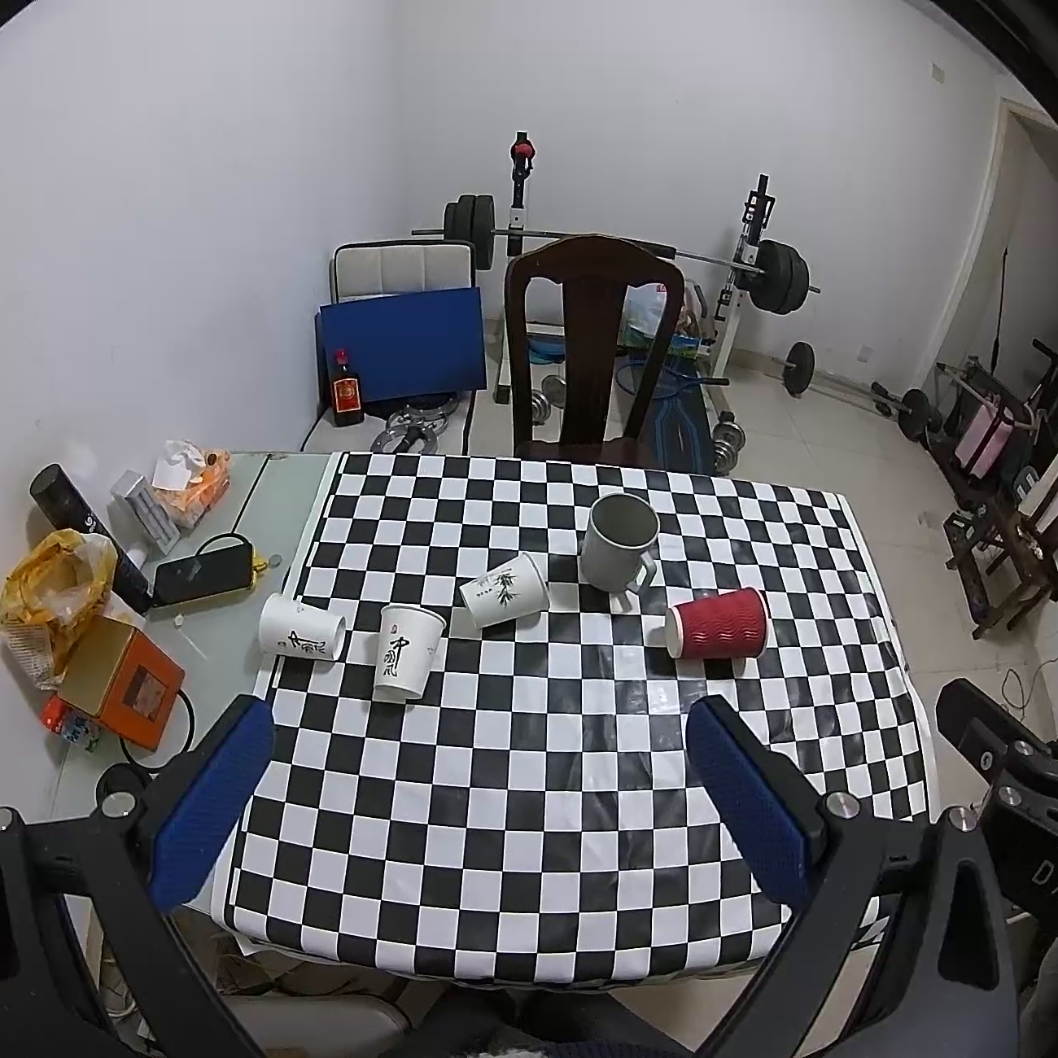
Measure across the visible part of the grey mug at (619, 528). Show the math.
True span ≈ 12.3 cm
Opposite edges: (615, 594), (622, 492)
Span in pixels = √((622 - 615)² + (594 - 492)²) = 102 px
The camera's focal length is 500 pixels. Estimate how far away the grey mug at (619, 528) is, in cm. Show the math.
Distance from the camera = focal length × true span / span in pixels = 500 × 12.3 / 102 = 60.3 cm
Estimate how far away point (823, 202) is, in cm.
145.1
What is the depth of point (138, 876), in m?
0.053
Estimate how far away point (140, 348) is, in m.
0.561
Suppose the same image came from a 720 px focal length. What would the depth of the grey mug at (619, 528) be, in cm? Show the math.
Distance from the camera = focal length × true span / span in pixels = 720 × 12.3 / 102 = 86.8 cm
